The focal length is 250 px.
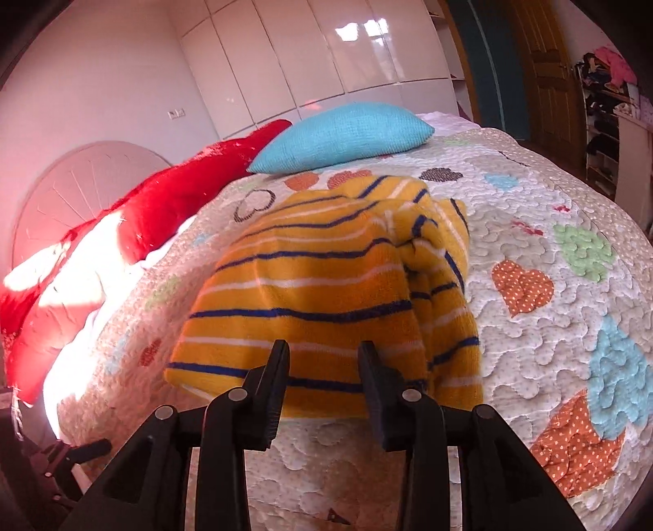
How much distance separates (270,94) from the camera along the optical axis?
1666 mm

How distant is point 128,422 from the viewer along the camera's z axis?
0.550 feet

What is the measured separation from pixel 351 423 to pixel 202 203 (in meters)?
0.754

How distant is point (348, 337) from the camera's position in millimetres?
126

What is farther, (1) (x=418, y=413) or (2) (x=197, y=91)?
(2) (x=197, y=91)

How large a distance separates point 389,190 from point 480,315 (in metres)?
0.133

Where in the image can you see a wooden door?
(551, 82)

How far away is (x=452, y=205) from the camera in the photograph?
224 mm

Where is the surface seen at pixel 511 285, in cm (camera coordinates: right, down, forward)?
(15.0, 0.3, 15.8)

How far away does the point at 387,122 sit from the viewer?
43.7 cm

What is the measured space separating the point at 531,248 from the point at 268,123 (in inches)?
51.16

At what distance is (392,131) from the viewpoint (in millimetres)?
440

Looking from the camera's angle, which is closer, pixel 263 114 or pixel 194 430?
pixel 194 430

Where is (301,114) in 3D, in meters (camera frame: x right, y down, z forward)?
(-0.176, -1.396, 1.765)

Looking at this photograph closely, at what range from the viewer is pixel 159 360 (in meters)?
0.230

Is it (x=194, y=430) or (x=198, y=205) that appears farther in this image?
(x=198, y=205)

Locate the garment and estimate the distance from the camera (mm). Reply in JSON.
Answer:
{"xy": [327, 286], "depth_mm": 147}

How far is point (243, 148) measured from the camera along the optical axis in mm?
827

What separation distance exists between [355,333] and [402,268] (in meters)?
0.044
